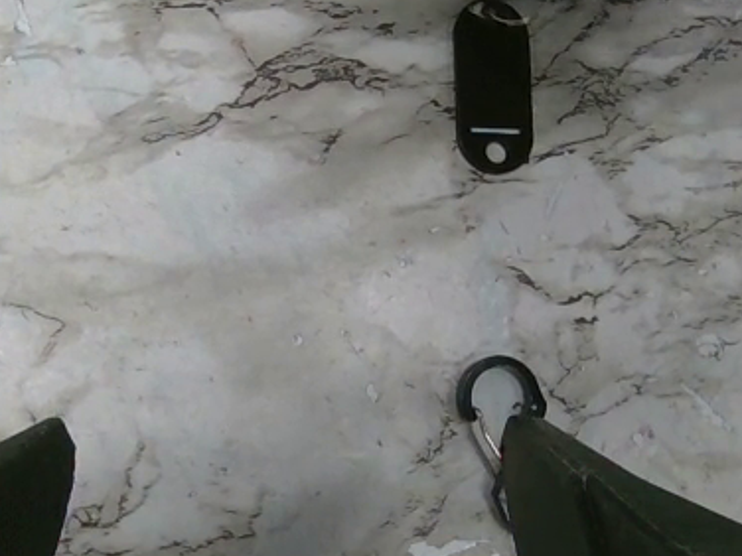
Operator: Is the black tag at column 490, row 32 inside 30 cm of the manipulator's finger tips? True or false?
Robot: true
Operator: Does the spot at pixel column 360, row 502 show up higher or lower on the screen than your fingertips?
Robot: lower
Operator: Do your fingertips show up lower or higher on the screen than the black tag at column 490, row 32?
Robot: lower
